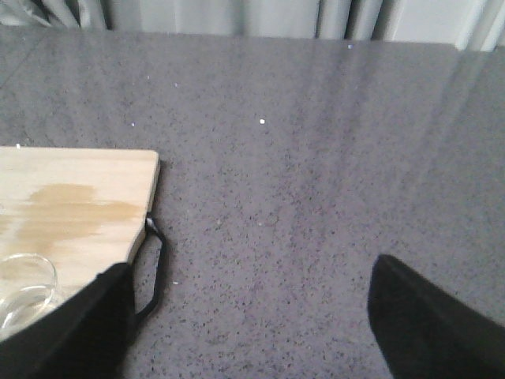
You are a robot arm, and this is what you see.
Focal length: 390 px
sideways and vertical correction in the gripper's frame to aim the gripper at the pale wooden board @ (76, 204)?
left: 0.153 meters and down: 0.067 meters

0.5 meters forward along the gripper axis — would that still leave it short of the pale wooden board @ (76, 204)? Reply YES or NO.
NO

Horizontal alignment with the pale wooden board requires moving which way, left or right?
left

